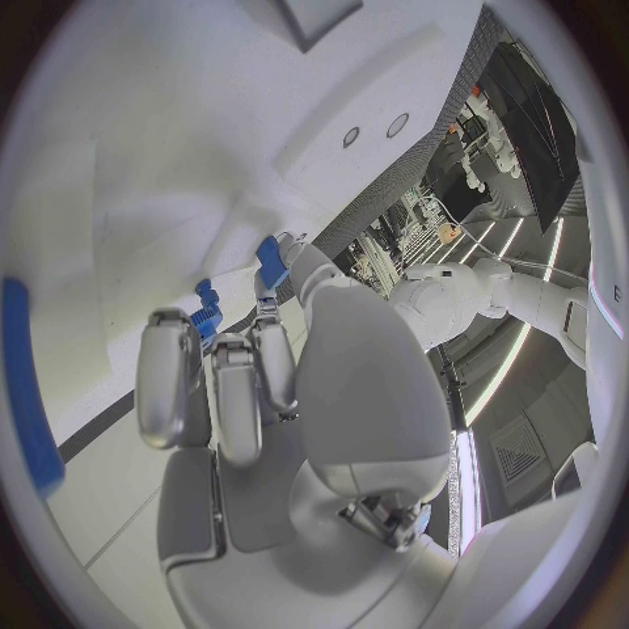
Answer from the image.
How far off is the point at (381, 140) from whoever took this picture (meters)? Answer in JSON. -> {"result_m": 0.106}
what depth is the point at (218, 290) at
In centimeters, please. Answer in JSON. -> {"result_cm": 14.7}
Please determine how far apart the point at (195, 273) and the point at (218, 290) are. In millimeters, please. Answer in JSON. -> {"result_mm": 48}
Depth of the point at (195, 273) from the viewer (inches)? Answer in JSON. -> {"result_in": 3.9}
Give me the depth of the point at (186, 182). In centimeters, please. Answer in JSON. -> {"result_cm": 4.9}
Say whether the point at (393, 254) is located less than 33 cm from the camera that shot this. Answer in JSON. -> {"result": false}
